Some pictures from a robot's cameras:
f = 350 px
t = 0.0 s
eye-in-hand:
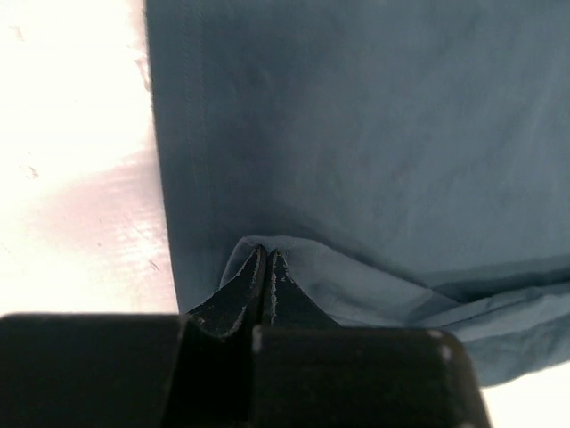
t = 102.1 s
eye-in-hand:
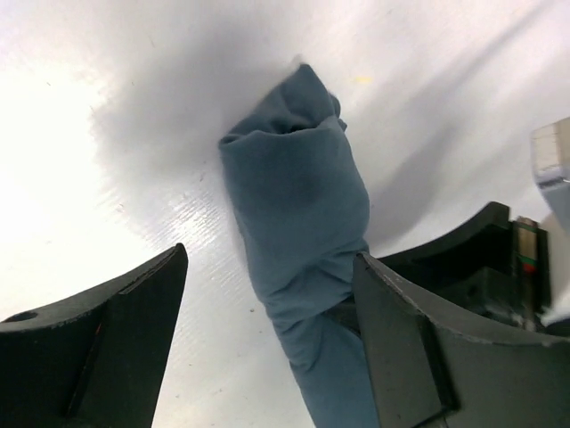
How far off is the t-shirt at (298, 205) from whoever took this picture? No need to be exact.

195 mm.

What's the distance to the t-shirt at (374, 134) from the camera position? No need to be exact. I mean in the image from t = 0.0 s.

176 mm.

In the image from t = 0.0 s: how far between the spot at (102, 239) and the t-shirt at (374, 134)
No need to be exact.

141 mm.

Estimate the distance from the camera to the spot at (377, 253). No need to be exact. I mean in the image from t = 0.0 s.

203 mm.

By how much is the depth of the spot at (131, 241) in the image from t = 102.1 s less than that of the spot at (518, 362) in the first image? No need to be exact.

45 mm.

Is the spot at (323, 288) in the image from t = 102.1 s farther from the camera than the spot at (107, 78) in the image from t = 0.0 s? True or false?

True.

